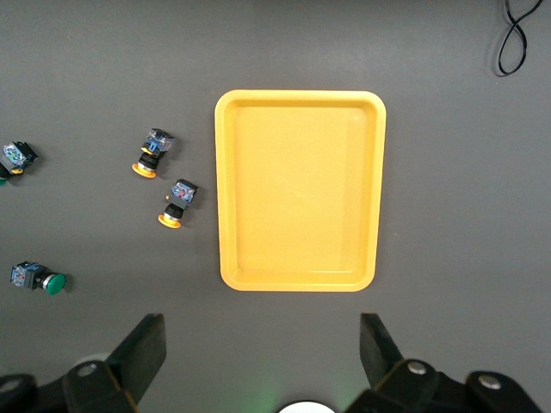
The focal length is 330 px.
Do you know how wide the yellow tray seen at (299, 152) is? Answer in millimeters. 263 mm
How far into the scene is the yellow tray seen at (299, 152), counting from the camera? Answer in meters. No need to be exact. 0.55 m
